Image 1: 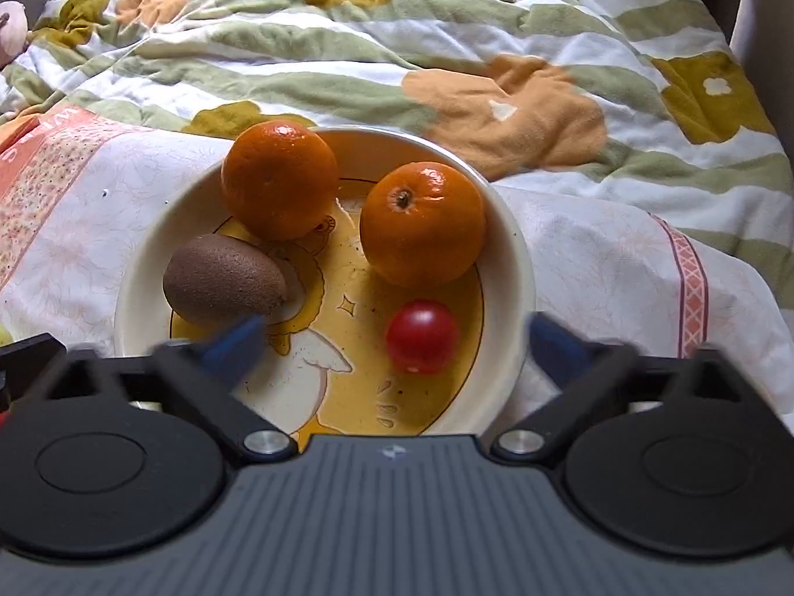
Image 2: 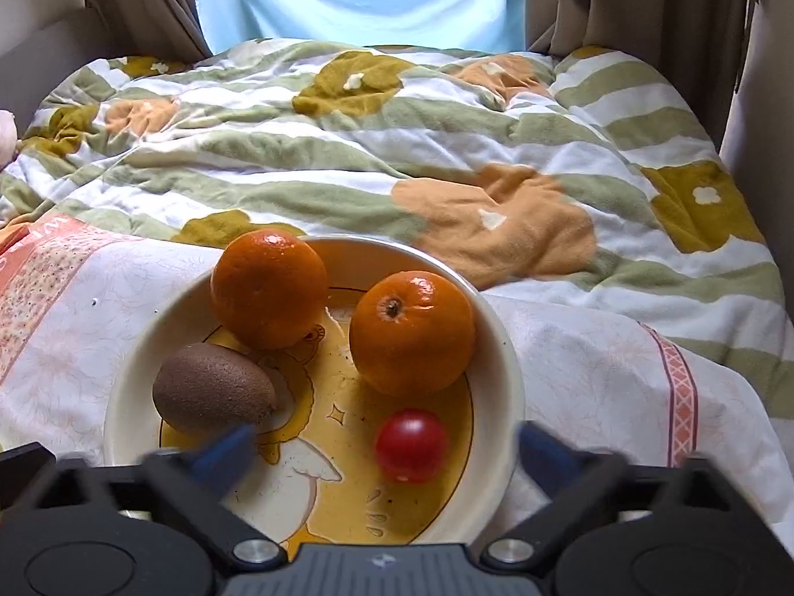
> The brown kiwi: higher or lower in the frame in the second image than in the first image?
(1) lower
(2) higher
1
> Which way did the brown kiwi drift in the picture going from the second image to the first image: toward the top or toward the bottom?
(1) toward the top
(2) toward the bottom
1
